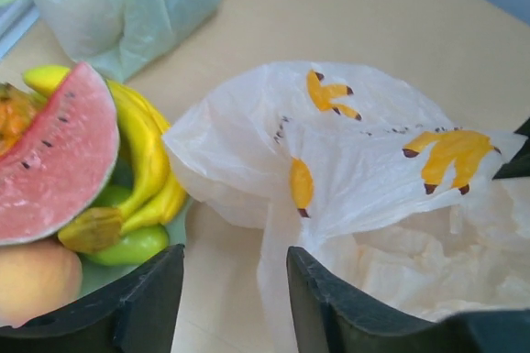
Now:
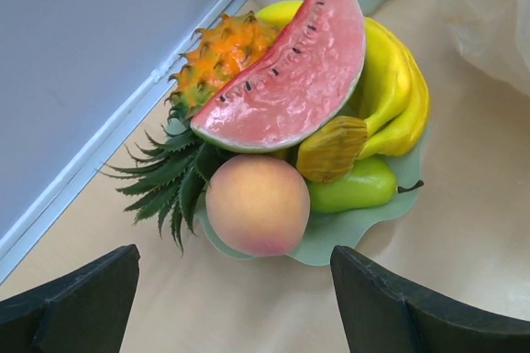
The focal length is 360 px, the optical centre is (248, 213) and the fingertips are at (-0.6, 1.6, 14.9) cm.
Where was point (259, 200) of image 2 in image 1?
[16, 292]
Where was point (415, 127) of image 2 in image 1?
[170, 206]
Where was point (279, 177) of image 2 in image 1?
[38, 264]
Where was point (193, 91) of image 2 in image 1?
out of view
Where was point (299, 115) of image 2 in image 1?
[53, 207]
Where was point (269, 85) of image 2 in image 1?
[18, 180]
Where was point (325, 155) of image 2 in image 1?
[84, 239]
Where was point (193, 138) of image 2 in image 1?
out of view
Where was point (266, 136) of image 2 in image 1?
[17, 231]
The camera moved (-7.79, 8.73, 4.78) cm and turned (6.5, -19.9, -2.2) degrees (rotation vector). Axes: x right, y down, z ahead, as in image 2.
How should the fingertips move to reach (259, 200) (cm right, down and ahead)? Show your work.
Same point in image 1: (16, 292)
Lens distortion: small
With the camera's turn undone = (16, 292) rotated by (-6.5, 19.9, 2.2) degrees = (159, 316)
Shift in y = 316 - 200 = 116 px
Pixels from centre = 316 - 213 = 103 px
Depth = (focal length · move down - pixels from centre · move ahead) / shift = (360 · 8.73 - 103 · 4.78) / 116 = (3142.8 - 492.34) / 116 = 2650.46 / 116 = 22.8 cm
Right of the camera = (x - centre x) · depth / focal length = (259 - 248) · 22.8 / 360 = 0.7 cm
Down from the camera = (y - centre y) · depth / focal length = (200 - 213) · 22.8 / 360 = -0.8 cm
From the fingertips = (right, down, depth) - fingertips = (0.7, -0.8, 22.8) - (-0.6, 1.6, 14.9) = (1.3, -2.4, 7.9) cm
Between the fingers? no
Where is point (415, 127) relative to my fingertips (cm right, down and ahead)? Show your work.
Same point in image 1: (170, 206)
Lens distortion: small
With the camera's turn undone = (170, 206) rotated by (-6.5, 19.9, 2.2) degrees = (296, 247)
Shift in y = 247 - 127 = 120 px
Pixels from centre = 247 - 213 = 34 px
Depth = (focal length · move down - pixels from centre · move ahead) / shift = (360 · 8.73 - 34 · 4.78) / 120 = (3142.8 - 162.52) / 120 = 2980.28 / 120 = 24.8 cm
Right of the camera ≈ 11.7 cm
Down from the camera ≈ -5.9 cm
From the fingertips = (right, down, depth) - fingertips = (11.7, -5.9, 24.8) - (-0.6, 1.6, 14.9) = (12.3, -7.5, 9.9) cm
Between the fingers? no
